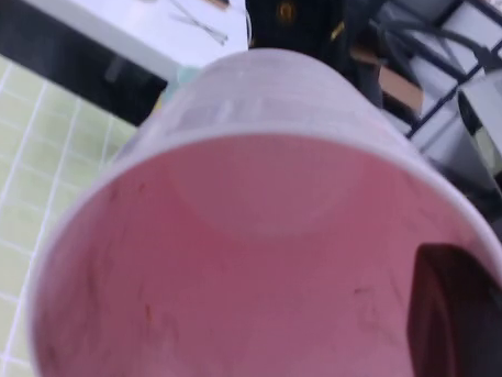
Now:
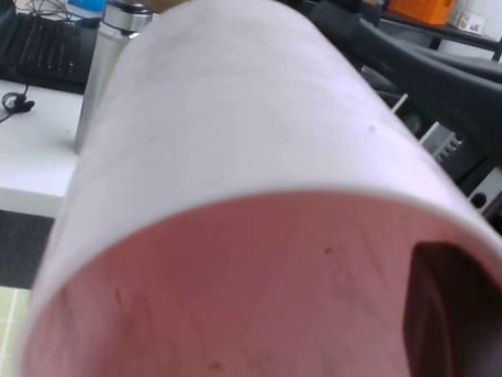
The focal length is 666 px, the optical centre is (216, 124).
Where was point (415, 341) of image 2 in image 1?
on the gripper
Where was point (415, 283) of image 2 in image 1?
on the gripper
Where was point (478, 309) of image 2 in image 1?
on the gripper
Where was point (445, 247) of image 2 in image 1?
on the gripper
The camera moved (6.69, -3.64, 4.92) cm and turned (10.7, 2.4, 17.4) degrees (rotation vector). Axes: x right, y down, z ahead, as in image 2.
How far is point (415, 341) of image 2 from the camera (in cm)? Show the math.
Match in image 1: it moves with the camera, so can't triangulate
Depth ≈ 11.4 cm
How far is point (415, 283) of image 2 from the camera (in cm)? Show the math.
Match in image 1: it moves with the camera, so can't triangulate
Depth ≈ 11.6 cm
